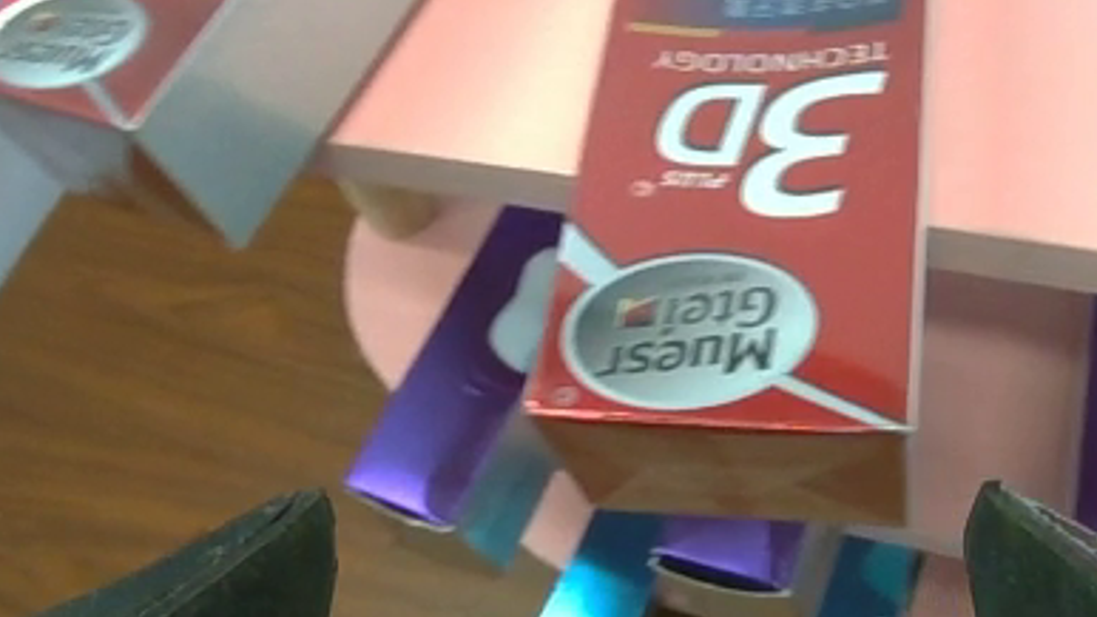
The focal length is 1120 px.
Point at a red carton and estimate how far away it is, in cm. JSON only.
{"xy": [737, 305], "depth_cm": 16.5}
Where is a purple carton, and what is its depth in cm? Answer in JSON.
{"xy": [751, 575], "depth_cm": 30.6}
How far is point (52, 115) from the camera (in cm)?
20.9
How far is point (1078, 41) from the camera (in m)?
0.223
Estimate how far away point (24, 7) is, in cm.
22.3
